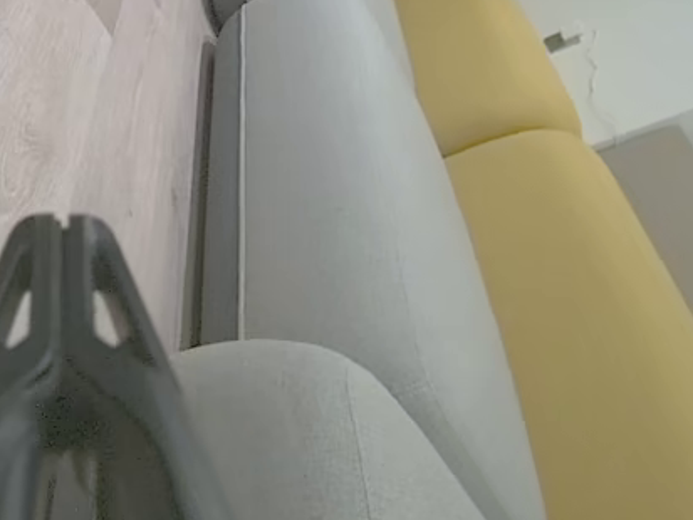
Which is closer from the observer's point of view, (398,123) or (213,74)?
(398,123)

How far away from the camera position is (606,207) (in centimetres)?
194.3

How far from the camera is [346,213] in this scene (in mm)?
1246

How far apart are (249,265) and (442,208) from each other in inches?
18.74

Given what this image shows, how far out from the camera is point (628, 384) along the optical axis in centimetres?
161.7

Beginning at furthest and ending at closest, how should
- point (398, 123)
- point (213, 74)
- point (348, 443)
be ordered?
point (213, 74) > point (398, 123) > point (348, 443)

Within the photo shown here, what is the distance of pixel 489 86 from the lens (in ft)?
7.366

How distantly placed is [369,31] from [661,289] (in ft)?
2.374

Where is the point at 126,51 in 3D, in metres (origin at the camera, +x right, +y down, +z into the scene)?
(-0.373, -0.365, 1.392)

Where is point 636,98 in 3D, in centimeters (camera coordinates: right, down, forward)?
(76.7, -45.3, 252.5)

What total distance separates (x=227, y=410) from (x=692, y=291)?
157.9 centimetres

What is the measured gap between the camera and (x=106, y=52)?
1.299 m

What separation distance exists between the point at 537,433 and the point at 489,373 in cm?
30.6

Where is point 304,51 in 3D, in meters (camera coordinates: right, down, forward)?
(-0.074, -0.400, 1.597)

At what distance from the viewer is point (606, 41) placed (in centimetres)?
273.4

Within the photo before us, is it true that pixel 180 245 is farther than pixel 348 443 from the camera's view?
Yes

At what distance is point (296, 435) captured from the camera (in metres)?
0.684

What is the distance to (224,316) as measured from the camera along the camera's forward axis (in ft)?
3.906

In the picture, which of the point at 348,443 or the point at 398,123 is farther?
the point at 398,123

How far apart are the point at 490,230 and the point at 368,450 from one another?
1.316 meters

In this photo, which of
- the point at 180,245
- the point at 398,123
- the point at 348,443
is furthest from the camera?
the point at 398,123

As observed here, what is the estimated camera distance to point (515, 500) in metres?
1.254

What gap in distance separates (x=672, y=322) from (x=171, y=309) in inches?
37.16
